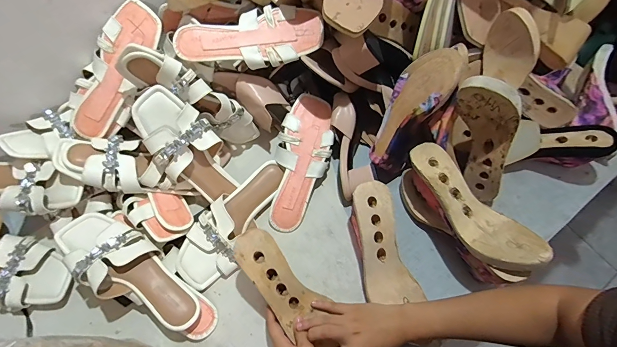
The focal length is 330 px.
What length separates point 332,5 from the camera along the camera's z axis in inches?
19.33

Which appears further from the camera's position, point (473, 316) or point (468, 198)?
point (468, 198)

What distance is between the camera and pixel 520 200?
61.2 centimetres

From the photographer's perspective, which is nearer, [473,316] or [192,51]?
[473,316]

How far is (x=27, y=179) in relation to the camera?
1.674 ft

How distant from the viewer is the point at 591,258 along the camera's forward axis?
1.29 m

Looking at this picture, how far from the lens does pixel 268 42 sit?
1.764ft

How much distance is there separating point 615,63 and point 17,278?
111.0cm

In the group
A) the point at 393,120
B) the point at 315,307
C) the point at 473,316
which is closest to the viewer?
the point at 473,316

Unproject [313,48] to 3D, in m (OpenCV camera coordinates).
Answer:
(0.008, -0.208, 0.554)

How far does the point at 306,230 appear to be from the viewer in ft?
1.91

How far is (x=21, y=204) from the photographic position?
51.0cm

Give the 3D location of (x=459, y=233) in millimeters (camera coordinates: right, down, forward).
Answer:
(226, 91, 500)

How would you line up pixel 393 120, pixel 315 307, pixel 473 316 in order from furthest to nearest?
pixel 393 120, pixel 315 307, pixel 473 316

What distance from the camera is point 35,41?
0.49 metres

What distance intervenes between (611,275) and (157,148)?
160.7 centimetres

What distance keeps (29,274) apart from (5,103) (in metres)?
0.28

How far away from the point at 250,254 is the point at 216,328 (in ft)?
0.47

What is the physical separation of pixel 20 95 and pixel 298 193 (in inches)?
18.98

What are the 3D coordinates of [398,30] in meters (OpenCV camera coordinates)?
(0.160, -0.256, 0.595)

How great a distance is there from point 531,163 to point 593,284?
3.251ft

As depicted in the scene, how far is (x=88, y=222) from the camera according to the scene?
20.19 inches
